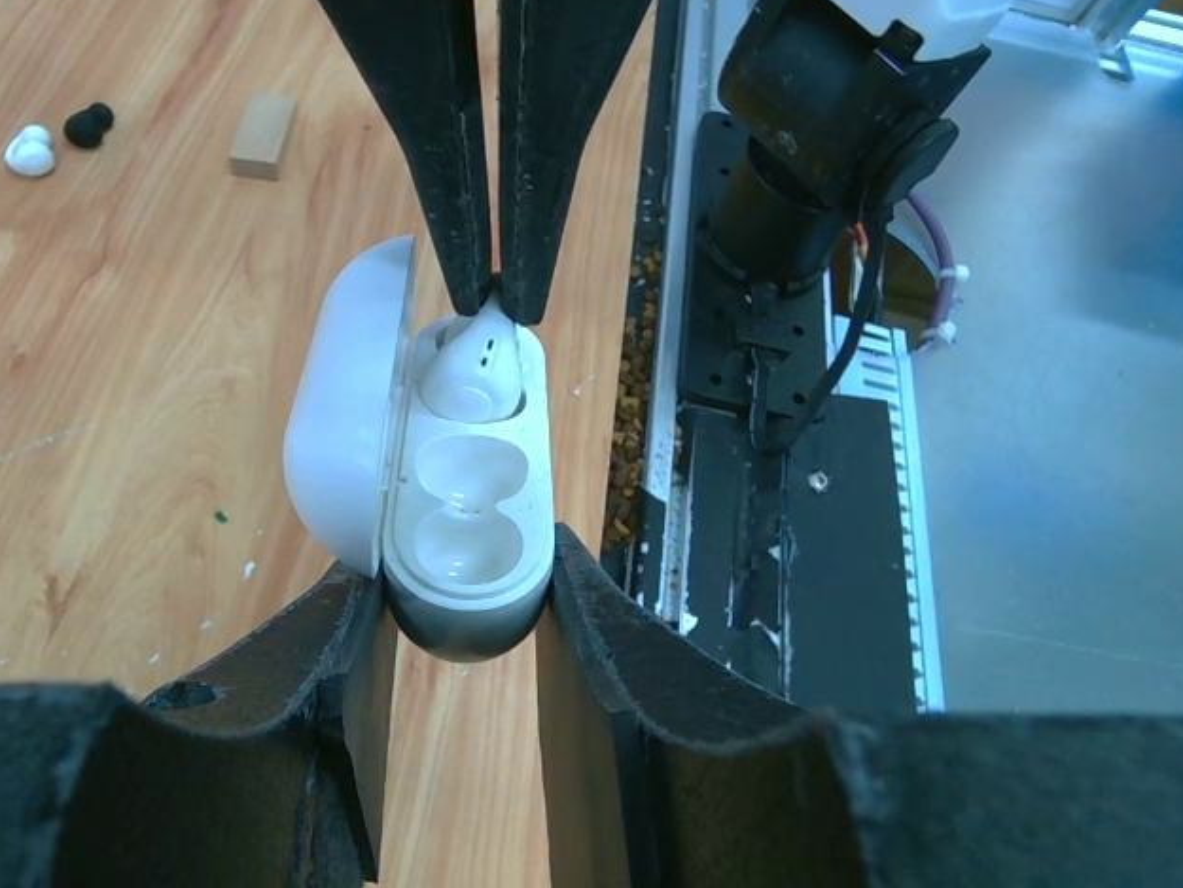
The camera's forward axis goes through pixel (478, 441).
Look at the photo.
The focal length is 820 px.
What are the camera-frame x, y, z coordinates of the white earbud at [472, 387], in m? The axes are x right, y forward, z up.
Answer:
(-0.001, 0.128, 0.008)
